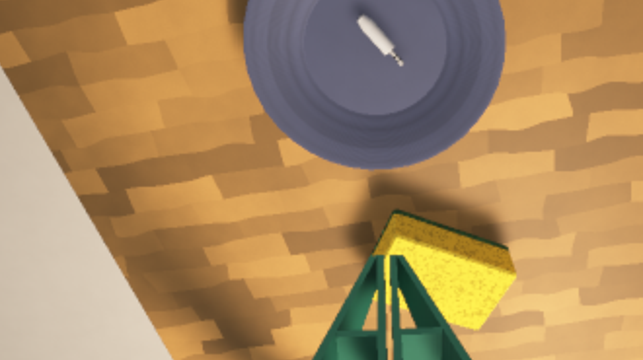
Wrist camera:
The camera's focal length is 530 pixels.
So is the sponge left of the fingers, or right of them?
Right.
How far forward is the sponge, measured from the fingertips along where the gripper points?
Roughly 0.258 m.
